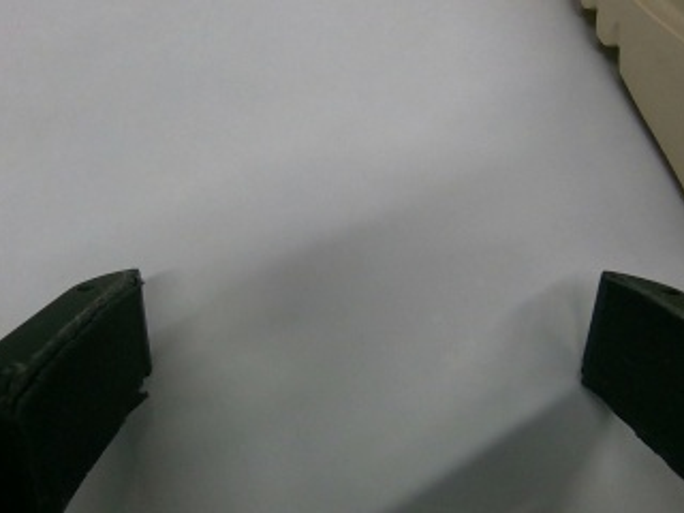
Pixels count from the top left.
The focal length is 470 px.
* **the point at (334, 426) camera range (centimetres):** 9.7
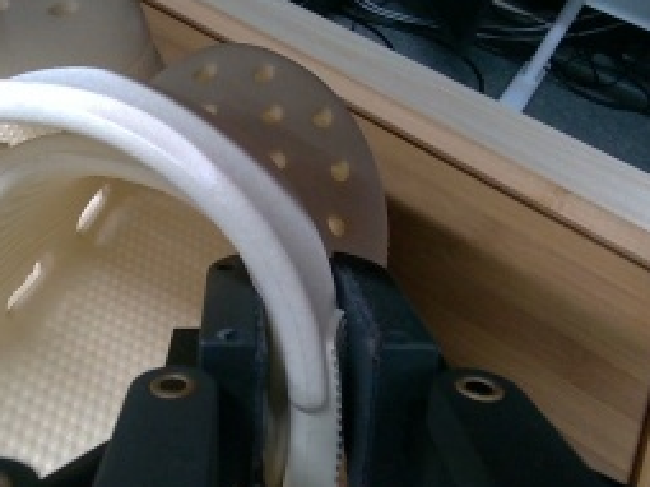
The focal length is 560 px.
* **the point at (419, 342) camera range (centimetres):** 7.5
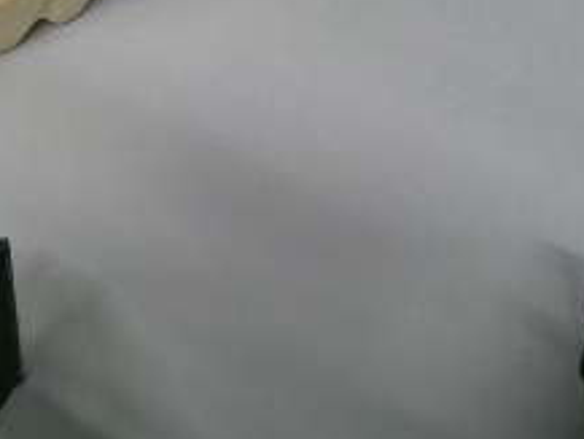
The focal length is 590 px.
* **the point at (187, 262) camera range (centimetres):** 11.3
